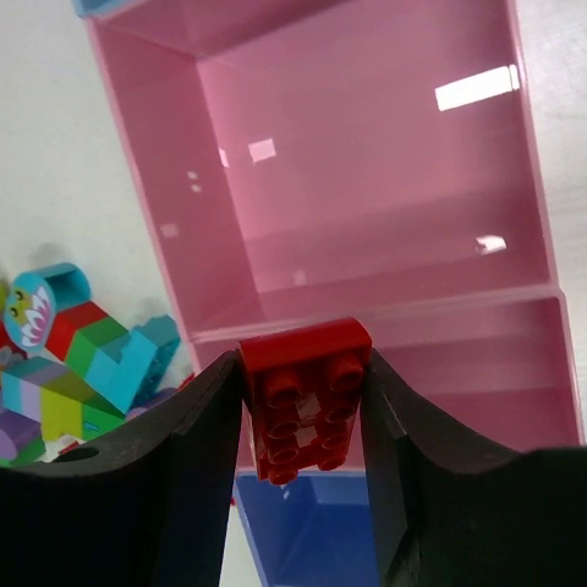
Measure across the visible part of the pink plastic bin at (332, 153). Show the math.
True size ≈ 18.0 cm
Opposite edges: (160, 256), (541, 191)
Apparent size = √((541 - 160)² + (256 - 191)²) = 387 px
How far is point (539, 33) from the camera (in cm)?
21.3
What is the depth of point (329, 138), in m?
0.26
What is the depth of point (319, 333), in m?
0.13
